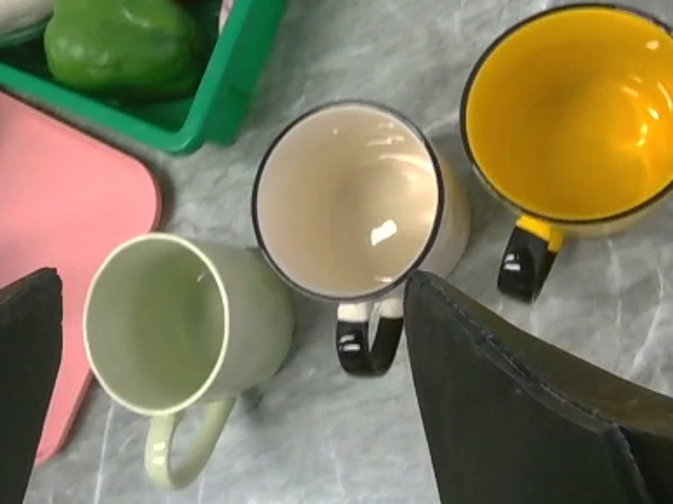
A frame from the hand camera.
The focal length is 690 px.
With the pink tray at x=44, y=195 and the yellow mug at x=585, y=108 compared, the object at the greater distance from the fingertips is the pink tray.
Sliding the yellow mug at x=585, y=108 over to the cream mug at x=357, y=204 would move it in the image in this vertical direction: down.
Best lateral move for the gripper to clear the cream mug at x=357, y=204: left.
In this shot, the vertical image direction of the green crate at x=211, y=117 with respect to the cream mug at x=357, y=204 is up.
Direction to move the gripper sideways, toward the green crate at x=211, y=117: left.
